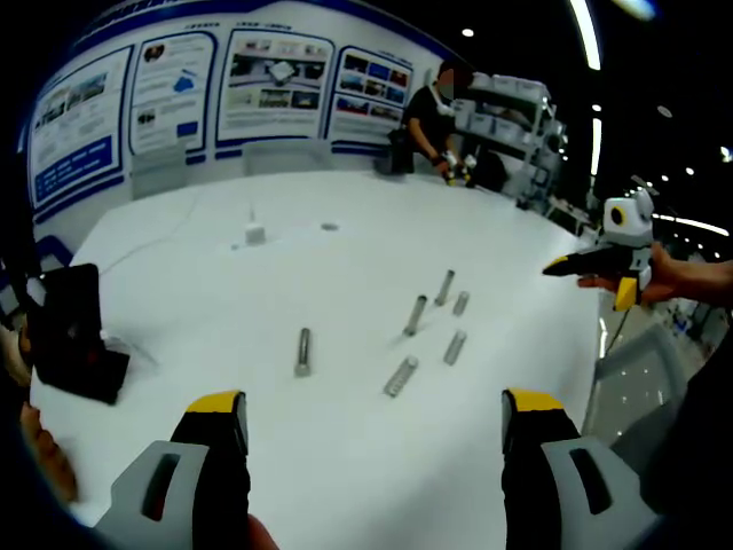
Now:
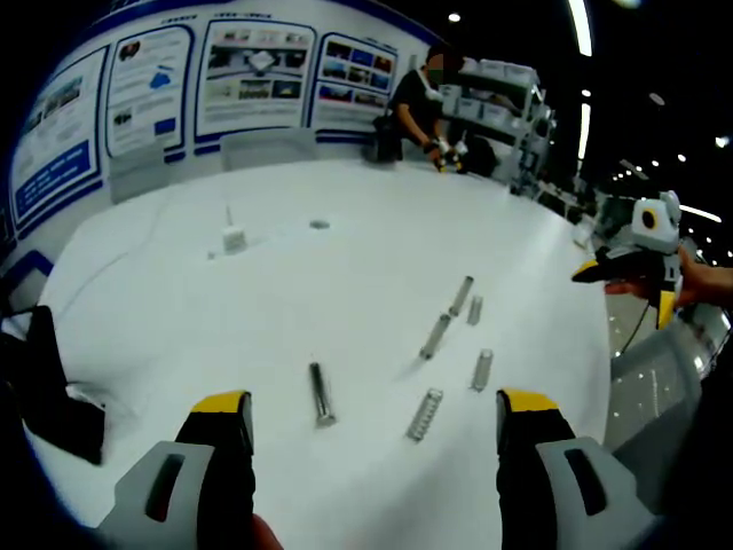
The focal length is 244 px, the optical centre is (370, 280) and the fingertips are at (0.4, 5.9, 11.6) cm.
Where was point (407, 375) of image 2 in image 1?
[390, 347]
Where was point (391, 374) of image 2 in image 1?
[376, 346]
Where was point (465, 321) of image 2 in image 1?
[450, 311]
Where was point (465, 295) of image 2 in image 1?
[448, 286]
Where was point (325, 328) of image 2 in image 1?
[324, 309]
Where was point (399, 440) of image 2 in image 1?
[376, 396]
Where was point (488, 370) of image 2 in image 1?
[460, 348]
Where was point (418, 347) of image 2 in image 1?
[403, 327]
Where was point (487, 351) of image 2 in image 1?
[462, 333]
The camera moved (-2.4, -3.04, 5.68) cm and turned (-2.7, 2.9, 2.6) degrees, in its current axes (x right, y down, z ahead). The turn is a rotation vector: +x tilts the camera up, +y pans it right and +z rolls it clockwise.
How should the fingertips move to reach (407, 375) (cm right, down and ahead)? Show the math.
Same point in image 1: (390, 347)
Lens distortion: too large to triangulate
Depth by eye ~ 22.8 cm
Right of the camera ~ 3.6 cm
Down from the camera ~ 9.4 cm
From the fingertips = (right, down, depth) - fingertips = (3.6, 9.4, 22.8) - (0.4, 5.9, 11.6) = (3.2, 3.5, 11.2) cm
Between the fingers? no
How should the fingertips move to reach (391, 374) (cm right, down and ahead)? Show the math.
Same point in image 1: (376, 346)
Lens distortion: too large to triangulate
Depth by eye ~ 22.6 cm
Right of the camera ~ 2.0 cm
Down from the camera ~ 9.1 cm
From the fingertips = (right, down, depth) - fingertips = (2.0, 9.1, 22.6) - (0.4, 5.9, 11.6) = (1.6, 3.2, 11.0) cm
Between the fingers? no
